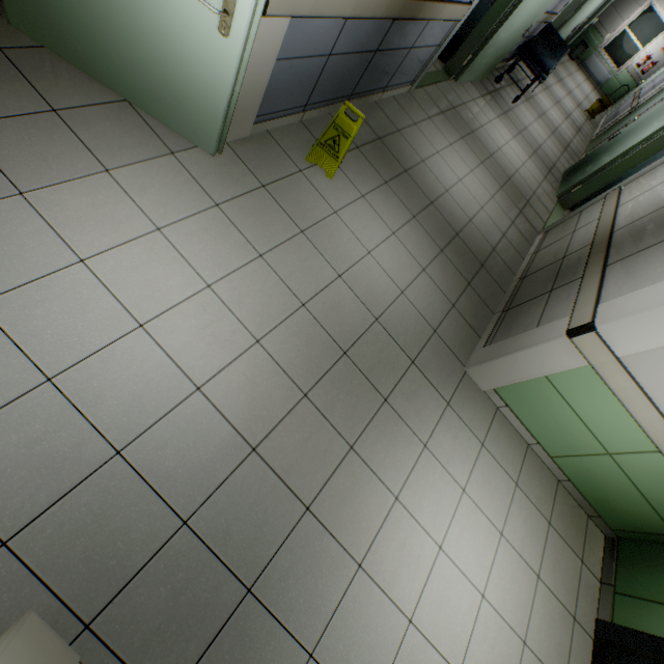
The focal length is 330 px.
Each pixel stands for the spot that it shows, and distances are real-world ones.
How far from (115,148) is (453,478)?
354 centimetres

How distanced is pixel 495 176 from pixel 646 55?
13892mm

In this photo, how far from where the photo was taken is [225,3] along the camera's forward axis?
5.95 ft

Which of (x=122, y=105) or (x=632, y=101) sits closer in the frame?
(x=122, y=105)

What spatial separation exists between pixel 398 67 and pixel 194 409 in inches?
179

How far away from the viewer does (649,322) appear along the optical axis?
2152 millimetres

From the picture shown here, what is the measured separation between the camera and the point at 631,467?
9.32 feet

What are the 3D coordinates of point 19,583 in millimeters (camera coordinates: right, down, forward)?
(-1304, 1049, 1384)

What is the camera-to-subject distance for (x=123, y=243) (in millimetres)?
2090

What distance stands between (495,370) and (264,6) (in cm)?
313

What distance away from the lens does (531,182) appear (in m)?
6.11

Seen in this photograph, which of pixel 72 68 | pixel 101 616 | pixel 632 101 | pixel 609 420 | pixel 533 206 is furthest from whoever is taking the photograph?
pixel 632 101

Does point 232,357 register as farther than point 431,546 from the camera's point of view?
No

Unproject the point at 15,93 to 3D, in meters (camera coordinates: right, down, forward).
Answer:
(-1.99, -1.50, 2.09)

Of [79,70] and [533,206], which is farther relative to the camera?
[533,206]

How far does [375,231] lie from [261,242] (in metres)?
1.27

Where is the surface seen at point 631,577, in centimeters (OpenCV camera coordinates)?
(273, 224, 303)

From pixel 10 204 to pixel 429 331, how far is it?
3141 mm

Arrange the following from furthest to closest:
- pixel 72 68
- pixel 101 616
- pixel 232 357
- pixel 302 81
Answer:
1. pixel 302 81
2. pixel 72 68
3. pixel 232 357
4. pixel 101 616

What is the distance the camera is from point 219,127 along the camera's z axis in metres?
2.43

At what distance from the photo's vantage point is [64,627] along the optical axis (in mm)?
1403

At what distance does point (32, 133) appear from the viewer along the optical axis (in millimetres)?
2055

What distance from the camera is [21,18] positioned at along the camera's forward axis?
2150 millimetres
